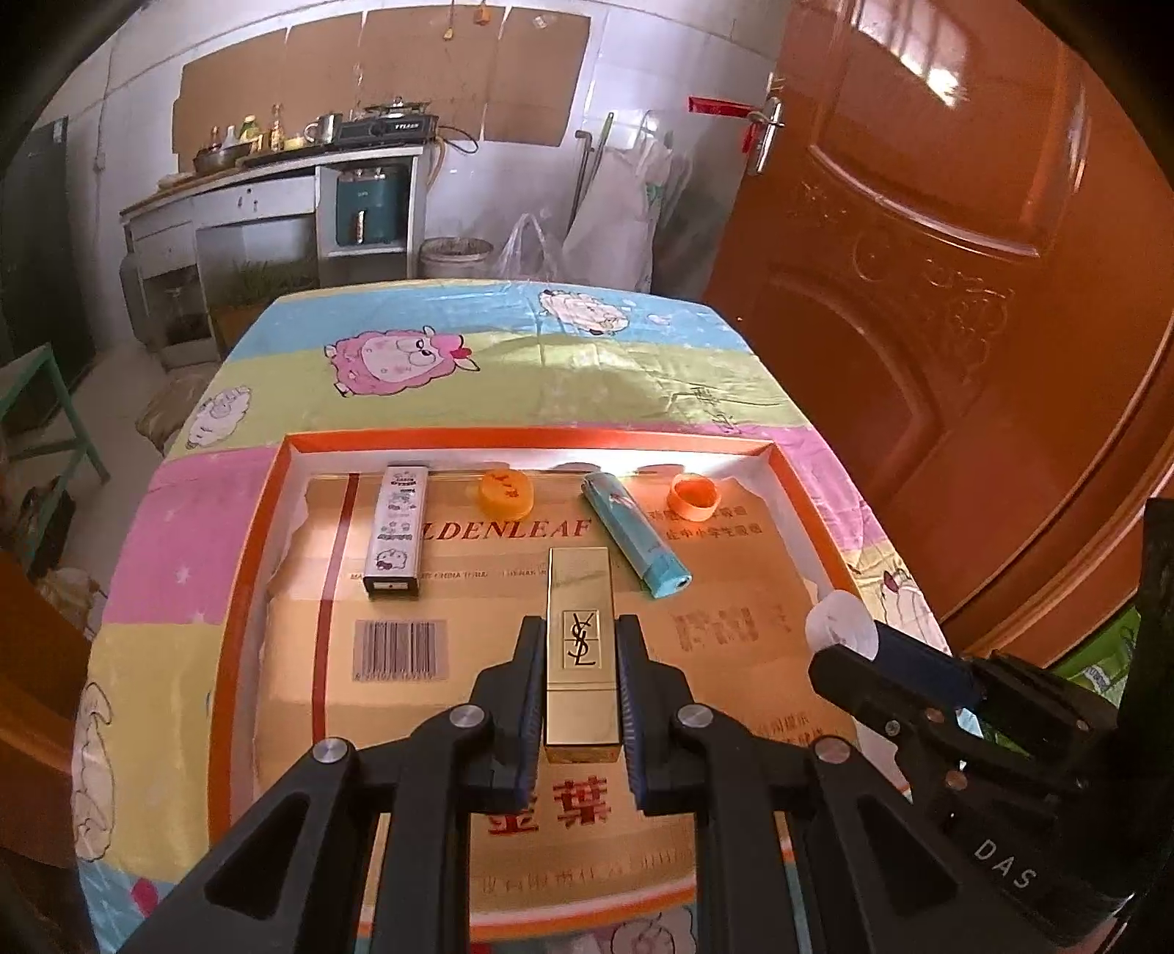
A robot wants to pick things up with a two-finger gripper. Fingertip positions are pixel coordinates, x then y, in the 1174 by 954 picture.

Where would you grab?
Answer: [[593, 542], [663, 522]]

